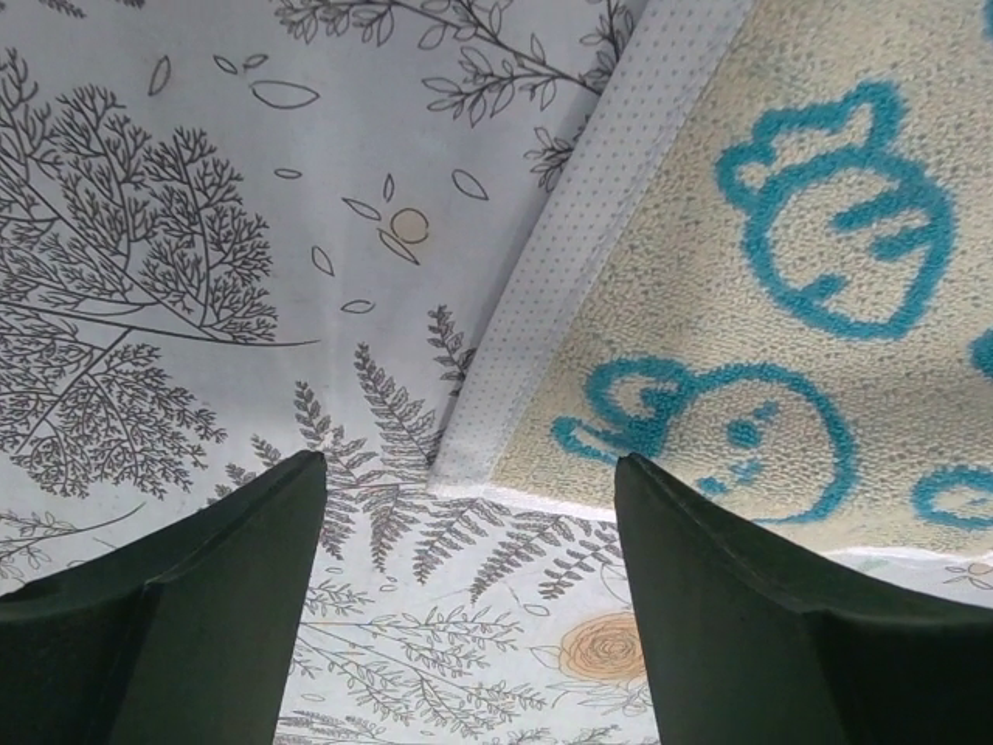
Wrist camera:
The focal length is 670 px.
- How deep is the towel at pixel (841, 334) relative to the fingertips, in the gripper's pointing direction? Reply in plain English.
- Roughly 0.022 metres.
- can u tell if the towel is left or right of gripper
Reply in plain English.
- Right, I think.
